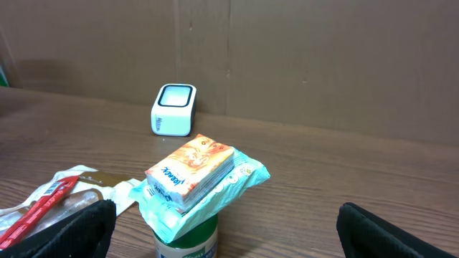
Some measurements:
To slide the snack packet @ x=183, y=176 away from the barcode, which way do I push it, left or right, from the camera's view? right
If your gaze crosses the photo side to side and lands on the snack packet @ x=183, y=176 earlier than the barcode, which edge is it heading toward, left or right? left
